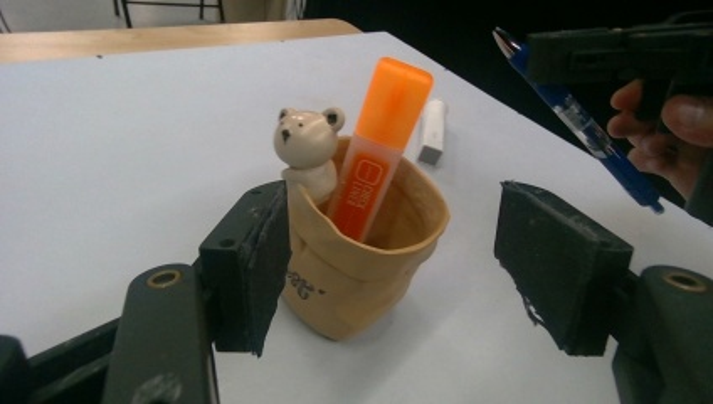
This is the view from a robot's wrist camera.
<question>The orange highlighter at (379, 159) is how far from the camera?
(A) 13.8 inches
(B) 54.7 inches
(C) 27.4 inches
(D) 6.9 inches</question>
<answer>D</answer>
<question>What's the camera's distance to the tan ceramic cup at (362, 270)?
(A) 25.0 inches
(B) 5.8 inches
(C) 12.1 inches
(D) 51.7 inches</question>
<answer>B</answer>
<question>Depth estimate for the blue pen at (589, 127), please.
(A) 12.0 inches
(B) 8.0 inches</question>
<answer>B</answer>
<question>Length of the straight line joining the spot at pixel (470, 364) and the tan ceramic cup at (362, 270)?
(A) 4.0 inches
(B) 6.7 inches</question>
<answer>A</answer>
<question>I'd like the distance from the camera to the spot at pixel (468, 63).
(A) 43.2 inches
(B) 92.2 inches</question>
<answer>A</answer>
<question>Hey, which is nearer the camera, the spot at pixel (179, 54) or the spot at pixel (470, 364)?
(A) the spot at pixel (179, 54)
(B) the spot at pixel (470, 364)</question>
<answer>B</answer>
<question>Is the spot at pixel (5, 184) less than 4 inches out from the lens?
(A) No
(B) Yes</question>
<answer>A</answer>
